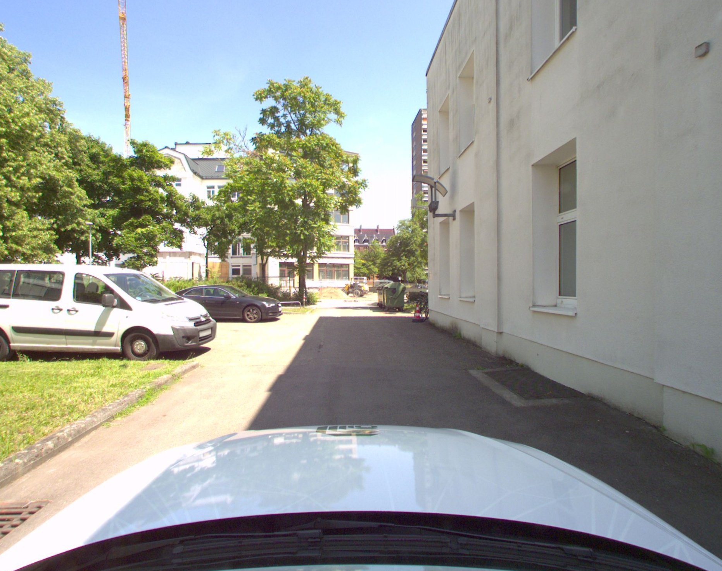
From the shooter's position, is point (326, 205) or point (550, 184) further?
point (326, 205)

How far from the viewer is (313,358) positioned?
7.43 m

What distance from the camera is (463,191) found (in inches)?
373

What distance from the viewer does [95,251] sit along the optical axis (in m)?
21.5

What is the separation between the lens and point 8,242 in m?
12.3

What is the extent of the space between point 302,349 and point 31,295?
5533 mm

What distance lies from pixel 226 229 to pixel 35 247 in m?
11.1

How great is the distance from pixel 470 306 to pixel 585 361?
4172mm

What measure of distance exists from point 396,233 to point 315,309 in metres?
50.1

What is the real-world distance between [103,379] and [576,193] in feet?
22.4

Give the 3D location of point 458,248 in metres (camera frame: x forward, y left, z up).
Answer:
(9.96, -2.55, 0.95)

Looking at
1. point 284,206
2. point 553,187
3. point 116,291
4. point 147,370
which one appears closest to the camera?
point 147,370

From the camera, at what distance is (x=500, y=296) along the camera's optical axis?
24.1ft

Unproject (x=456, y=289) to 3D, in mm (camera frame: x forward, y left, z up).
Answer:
(10143, -2531, -105)

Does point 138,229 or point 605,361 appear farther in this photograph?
point 138,229

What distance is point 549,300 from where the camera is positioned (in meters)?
6.23

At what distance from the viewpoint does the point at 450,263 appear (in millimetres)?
10589

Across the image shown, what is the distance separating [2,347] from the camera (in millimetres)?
7010

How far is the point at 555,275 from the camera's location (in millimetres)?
6222

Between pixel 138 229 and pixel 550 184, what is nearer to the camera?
pixel 550 184

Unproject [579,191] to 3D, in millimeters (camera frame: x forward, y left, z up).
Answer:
(4927, -2780, 1176)

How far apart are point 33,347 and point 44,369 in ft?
5.90

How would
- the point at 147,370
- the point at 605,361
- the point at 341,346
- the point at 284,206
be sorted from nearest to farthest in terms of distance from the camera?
the point at 605,361 < the point at 147,370 < the point at 341,346 < the point at 284,206
